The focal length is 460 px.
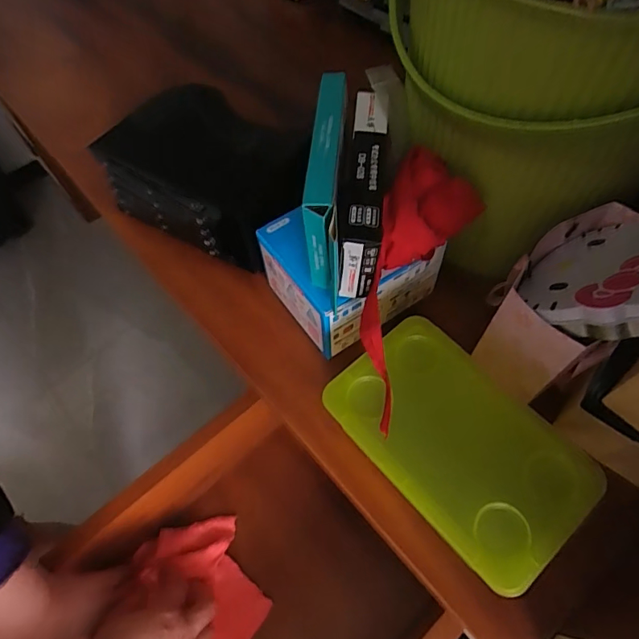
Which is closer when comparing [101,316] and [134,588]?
[134,588]

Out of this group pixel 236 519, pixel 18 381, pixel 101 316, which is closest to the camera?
pixel 236 519

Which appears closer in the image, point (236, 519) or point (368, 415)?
point (368, 415)

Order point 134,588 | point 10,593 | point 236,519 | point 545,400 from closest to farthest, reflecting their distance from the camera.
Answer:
point 10,593
point 545,400
point 134,588
point 236,519

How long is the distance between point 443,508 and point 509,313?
143mm

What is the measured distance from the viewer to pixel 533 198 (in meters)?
0.36

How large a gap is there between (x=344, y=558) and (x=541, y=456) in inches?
13.82

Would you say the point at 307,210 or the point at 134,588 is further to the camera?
the point at 134,588

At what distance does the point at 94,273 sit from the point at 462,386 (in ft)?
5.43

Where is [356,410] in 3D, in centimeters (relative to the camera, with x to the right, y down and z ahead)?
(2.5, 6.3, 31.6)

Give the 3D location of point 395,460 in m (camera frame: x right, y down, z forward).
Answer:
(0.050, 0.094, 0.303)

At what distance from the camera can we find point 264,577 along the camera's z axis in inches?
21.67

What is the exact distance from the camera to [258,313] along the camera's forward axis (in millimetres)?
462

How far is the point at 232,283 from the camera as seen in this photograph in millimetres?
494

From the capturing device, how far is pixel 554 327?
11.76 inches

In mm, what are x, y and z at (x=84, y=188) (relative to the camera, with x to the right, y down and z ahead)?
(-291, -161, 563)

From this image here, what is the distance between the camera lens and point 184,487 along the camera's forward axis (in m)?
0.48

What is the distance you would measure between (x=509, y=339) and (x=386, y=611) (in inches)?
14.92

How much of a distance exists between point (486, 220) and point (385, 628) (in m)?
0.47

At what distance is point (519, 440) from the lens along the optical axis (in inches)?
11.78

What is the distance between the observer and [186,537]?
500mm

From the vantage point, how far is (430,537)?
0.35 meters

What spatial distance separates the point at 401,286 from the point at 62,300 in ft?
5.45
